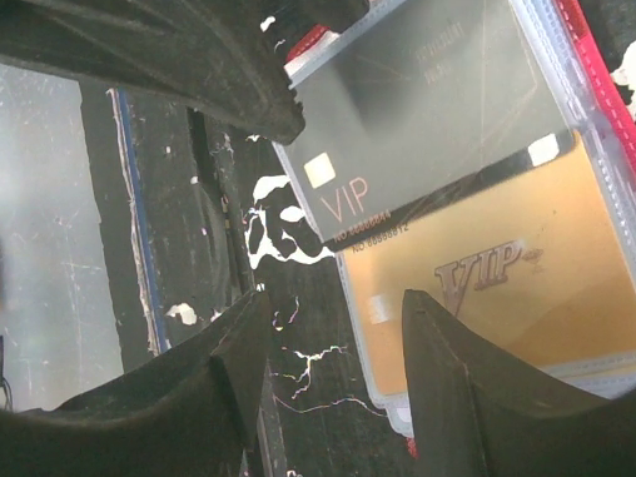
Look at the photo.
Is it false that the grey card at (423, 102) sits left of the photo's centre?
Answer:
yes
If you spun the picture half a turn, which of the gold card at (511, 289) or the grey card at (423, 102) would sit lower in the frame?
Answer:
the grey card
To get the gold card at (511, 289) farther from the gripper, should someone slide it right or left in the camera image?
Answer:
right
Would turning the camera to the left make the grey card at (423, 102) drift toward the edge of the frame?
Answer:
yes
